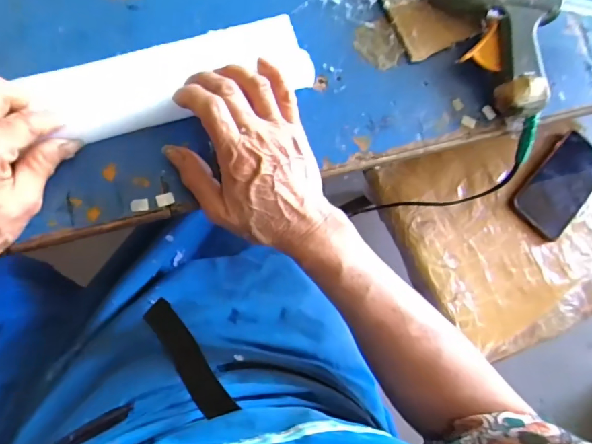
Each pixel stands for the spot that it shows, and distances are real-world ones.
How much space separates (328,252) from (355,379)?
155mm

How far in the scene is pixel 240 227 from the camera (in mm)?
289

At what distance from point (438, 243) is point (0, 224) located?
51.8 centimetres

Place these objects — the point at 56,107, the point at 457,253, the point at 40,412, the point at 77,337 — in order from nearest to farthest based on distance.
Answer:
the point at 56,107
the point at 40,412
the point at 77,337
the point at 457,253

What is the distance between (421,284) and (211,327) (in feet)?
1.084

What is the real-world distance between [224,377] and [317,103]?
226mm

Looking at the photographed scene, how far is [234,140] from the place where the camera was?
26.4 cm

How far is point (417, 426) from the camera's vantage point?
0.332 meters

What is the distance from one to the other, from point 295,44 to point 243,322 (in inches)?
9.60

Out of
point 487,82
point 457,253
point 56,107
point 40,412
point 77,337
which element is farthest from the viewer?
point 457,253

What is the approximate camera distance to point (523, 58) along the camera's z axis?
36.4 centimetres

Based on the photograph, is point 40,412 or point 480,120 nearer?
point 40,412

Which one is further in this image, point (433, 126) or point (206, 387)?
point (433, 126)

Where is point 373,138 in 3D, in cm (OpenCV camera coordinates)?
(5.9, -6.6, 34.9)

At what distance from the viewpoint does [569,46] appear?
0.423 m

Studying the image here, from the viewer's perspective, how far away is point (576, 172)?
25.93 inches

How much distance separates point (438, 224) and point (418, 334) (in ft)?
1.044

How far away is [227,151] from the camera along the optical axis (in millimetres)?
265

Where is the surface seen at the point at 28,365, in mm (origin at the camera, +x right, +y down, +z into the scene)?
(-229, 123, 322)

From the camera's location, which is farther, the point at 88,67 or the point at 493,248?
the point at 493,248

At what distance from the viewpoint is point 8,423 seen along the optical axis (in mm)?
293

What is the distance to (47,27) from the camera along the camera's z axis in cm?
28.8

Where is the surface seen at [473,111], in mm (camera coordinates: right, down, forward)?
(145, -92, 381)
